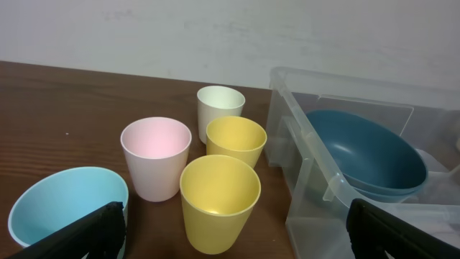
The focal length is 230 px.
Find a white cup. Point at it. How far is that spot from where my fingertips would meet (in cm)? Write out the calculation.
Where the fingertips would meet: at (229, 212), depth ≈ 9.5 cm
White cup: at (221, 100), depth ≈ 39.0 cm
Ahead = object depth − fingertip depth = 39.0 − 9.5 = 29.5 cm
Right of the fingertips ≈ -1.7 cm
Down from the fingertips ≈ -8.3 cm
Straight-line distance = √(ahead² + right² + down²) = √(29.5² + (-1.7)² + (-8.3)²) = 30.7 cm
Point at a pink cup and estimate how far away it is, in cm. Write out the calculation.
Pixel: (155, 137)
Opposite edges: (156, 117), (156, 201)
Size in pixels = 201 − 117 = 84 px
Physical size ≈ 10.0 cm
Depth = focal length × physical size / size in pixels = 230 × 10.0 / 84 = 27.4 cm
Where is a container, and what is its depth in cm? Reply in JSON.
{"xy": [415, 110], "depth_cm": 42.4}
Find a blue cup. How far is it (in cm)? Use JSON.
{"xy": [77, 190], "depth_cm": 20.8}
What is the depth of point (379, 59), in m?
0.606
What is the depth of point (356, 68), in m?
0.614
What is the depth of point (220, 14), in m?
0.516
